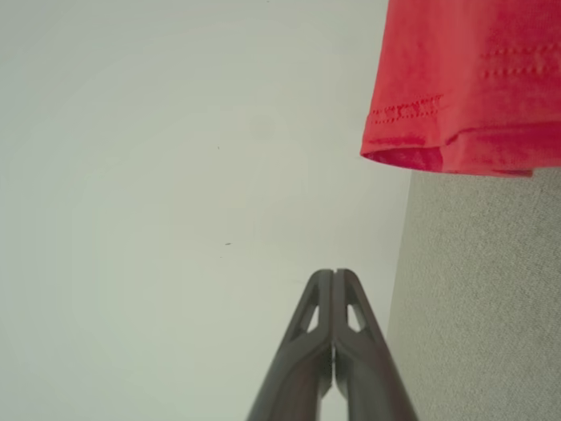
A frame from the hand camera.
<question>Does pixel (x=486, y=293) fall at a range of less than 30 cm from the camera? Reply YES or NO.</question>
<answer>YES</answer>
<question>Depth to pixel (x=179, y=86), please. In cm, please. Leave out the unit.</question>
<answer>55.2</answer>
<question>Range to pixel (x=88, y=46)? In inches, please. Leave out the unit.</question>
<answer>20.8</answer>
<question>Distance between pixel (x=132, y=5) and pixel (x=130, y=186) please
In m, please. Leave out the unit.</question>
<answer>0.233</answer>
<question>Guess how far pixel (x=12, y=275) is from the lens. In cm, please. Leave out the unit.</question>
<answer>65.5</answer>
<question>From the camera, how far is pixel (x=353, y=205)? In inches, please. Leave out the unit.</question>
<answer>23.9</answer>
